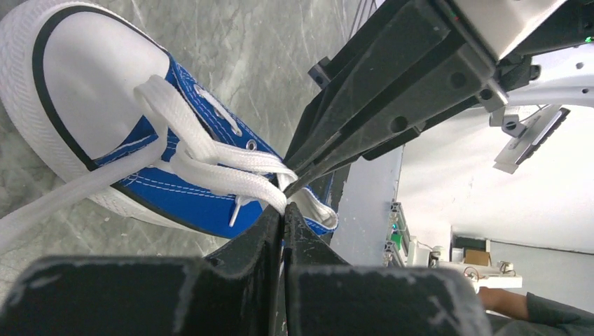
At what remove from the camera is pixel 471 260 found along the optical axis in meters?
2.319

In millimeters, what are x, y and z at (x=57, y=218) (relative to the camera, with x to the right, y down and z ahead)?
(-123, 25, 154)

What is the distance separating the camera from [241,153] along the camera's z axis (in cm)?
14.1

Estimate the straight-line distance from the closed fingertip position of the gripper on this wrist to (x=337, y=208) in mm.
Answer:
350

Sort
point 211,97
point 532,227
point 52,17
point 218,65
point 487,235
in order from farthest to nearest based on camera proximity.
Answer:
point 487,235 → point 532,227 → point 218,65 → point 211,97 → point 52,17

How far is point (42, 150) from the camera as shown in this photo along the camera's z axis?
0.132 meters

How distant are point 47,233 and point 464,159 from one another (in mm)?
1653

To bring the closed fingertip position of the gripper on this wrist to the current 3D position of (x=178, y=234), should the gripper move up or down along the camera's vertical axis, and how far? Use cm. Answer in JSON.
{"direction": "down", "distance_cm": 3.0}

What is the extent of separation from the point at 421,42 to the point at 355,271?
0.134 metres

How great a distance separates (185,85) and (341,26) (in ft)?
1.308

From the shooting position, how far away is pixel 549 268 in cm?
227.1

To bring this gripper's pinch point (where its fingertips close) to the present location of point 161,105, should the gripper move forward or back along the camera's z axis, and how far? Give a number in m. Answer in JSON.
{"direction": "back", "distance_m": 0.030}

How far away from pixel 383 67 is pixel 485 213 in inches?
87.79

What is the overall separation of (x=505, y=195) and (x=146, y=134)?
6.714 feet

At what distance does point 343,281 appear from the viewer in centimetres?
3.3

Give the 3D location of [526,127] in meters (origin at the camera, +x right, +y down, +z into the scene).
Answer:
(0.608, -0.113, 0.790)

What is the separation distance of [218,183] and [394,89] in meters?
0.097

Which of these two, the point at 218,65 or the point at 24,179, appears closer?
the point at 24,179

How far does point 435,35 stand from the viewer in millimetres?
133

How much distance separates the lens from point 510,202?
1789 millimetres

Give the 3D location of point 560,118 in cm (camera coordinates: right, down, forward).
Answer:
(55.2, -10.7, 62.5)

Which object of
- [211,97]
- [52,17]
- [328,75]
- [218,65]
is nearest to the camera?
[52,17]

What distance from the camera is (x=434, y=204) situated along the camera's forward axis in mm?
2026

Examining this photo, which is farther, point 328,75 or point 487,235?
point 487,235

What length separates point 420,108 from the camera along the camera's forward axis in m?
0.149

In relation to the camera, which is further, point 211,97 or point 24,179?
point 211,97

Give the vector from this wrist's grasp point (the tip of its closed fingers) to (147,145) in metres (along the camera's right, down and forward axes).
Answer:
(-0.070, -0.030, 0.004)
